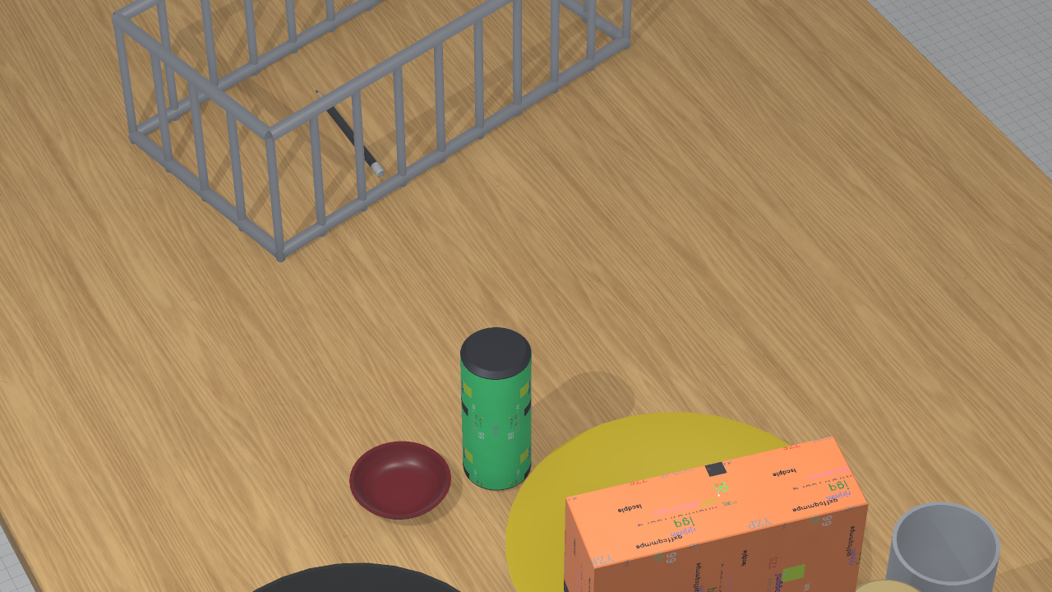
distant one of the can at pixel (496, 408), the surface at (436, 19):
The surface at (436, 19)
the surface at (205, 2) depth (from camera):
2.22 meters
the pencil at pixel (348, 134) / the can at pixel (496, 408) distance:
0.44 meters
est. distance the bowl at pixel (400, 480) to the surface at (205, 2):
0.50 meters
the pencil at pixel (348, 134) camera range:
2.26 meters
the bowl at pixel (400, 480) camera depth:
1.98 meters
